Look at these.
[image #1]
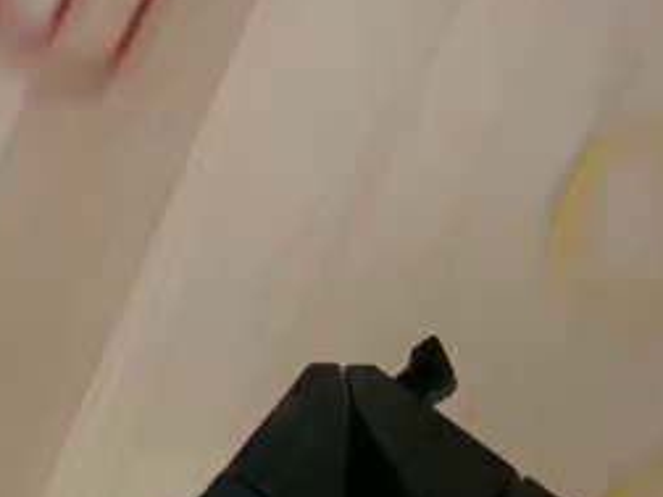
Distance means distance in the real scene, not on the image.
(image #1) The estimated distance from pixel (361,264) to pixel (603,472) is 7.7 cm.
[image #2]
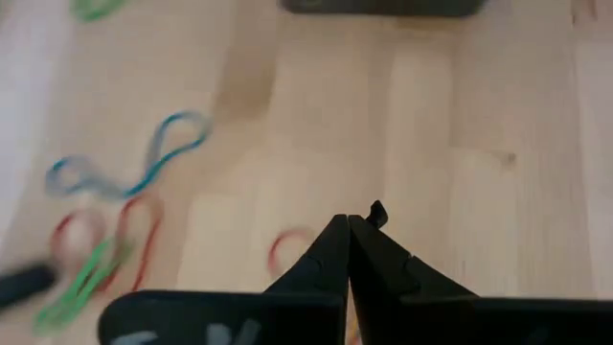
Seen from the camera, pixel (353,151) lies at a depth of 23.2 cm.
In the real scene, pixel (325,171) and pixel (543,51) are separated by 19.7 cm, point to point.
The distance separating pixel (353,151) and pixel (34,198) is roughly 25.0 cm.
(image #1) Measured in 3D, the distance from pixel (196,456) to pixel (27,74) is 11.0 cm.
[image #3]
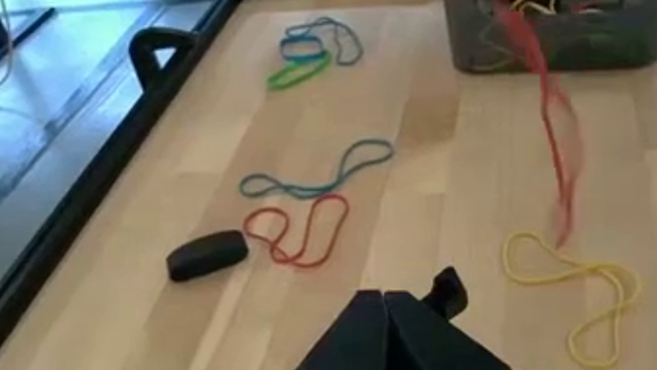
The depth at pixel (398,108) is 56.9 cm.
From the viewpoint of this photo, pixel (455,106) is 55.7 cm away.
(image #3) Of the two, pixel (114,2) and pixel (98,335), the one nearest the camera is pixel (98,335).
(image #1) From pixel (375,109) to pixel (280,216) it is 3.6 cm.
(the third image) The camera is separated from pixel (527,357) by 35.9 cm.
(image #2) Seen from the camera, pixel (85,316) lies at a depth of 21.6 cm.
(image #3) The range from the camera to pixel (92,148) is 223.6 cm.
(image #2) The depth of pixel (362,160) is 23.0 cm.
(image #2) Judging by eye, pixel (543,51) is 24.1 cm from the camera.
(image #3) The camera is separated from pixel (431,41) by 64.7 cm.
